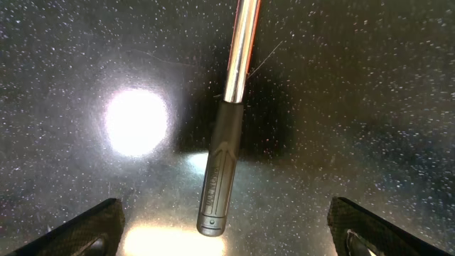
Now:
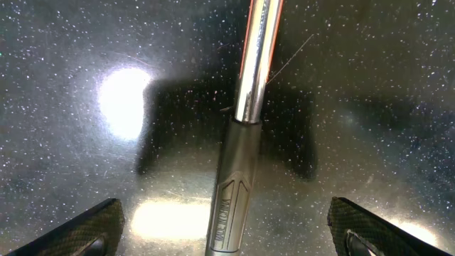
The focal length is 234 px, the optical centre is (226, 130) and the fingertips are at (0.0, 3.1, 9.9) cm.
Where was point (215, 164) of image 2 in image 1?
[208, 141]
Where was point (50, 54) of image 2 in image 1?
[89, 50]
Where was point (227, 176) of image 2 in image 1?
[216, 147]
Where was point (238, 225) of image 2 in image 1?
[225, 191]
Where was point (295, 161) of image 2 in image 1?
[272, 141]
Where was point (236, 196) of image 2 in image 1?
[223, 164]
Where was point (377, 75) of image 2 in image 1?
[331, 73]
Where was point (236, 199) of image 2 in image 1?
[223, 167]
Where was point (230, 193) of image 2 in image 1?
[219, 161]
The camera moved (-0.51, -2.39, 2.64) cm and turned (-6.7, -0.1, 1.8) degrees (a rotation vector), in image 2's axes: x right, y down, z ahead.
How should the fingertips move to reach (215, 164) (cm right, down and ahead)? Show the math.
Same point in image 1: (208, 141)
Lens distortion: small
Corrected for the turn = (208, 141) rotated by (6.7, 0.1, -1.8) degrees = (208, 114)
Parallax in y = 114 - 164 = -50 px
Pixels from centre = 114 - 130 = -16 px
Depth = (focal length * move down - pixels from centre * move ahead) / parallax = (234 * (-2.39) - (-16) * 2.64) / (-50) = (-559.26 - (-42.24)) / (-50) = -517.02 / (-50) = 10.3 cm
Right of the camera = (x - centre x) * depth / focal length = (215 - 226) * 10.3 / 234 = -0.5 cm
Down from the camera = (y - centre y) * depth / focal length = (164 - 130) * 10.3 / 234 = 1.5 cm
Offset = (right, down, depth) - fingertips = (-0.5, 1.5, 10.3) - (0.0, 3.1, 9.9) = (-0.5, -1.6, 0.4) cm
Would the fingertips close on that exact spot? maybe
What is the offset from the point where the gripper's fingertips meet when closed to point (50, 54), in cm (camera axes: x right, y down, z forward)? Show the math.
Same point in image 1: (89, 50)
Lens distortion: small
Corrected for the turn = (89, 50) rotated by (6.7, 0.1, -1.8) degrees = (80, 23)
Parallax in y = 23 - 54 = -31 px
Pixels from centre = 23 - 130 = -107 px
Depth = (focal length * move down - pixels from centre * move ahead) / parallax = (234 * (-2.39) - (-107) * 2.64) / (-31) = (-559.26 - (-282.48)) / (-31) = -276.78 / (-31) = 8.9 cm
Right of the camera = (x - centre x) * depth / focal length = (50 - 226) * 8.9 / 234 = -6.7 cm
Down from the camera = (y - centre y) * depth / focal length = (54 - 130) * 8.9 / 234 = -2.9 cm
Offset = (right, down, depth) - fingertips = (-6.7, -2.9, 8.9) - (0.0, 3.1, 9.9) = (-6.7, -6.0, -1.0) cm
Would the fingertips close on that exact spot? no
